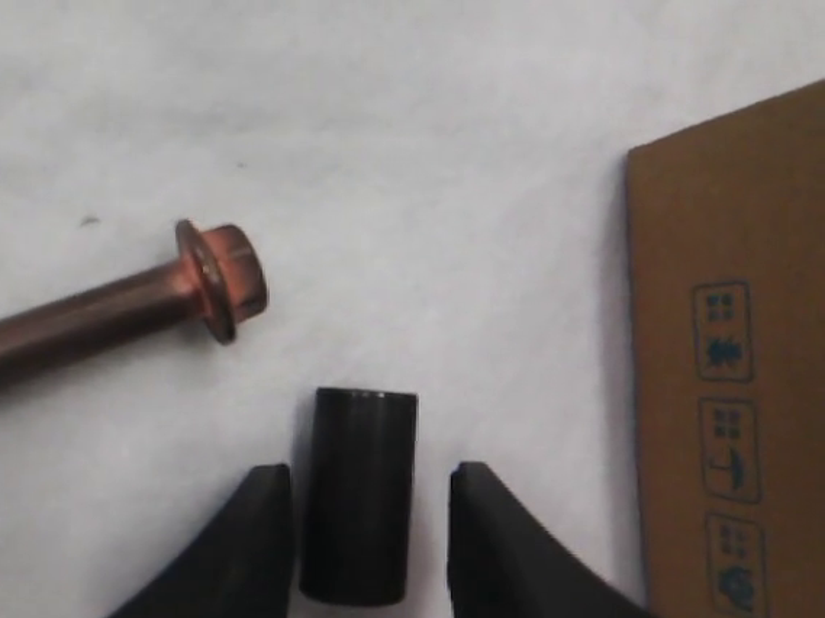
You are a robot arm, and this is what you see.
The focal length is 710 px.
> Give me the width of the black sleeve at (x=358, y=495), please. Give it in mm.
That'd be about 18 millimeters.
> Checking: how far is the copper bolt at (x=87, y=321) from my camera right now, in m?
Depth: 0.107 meters.
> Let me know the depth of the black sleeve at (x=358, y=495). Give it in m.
Somewhere near 0.118 meters.
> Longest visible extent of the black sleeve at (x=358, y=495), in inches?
It's 1.4 inches long.
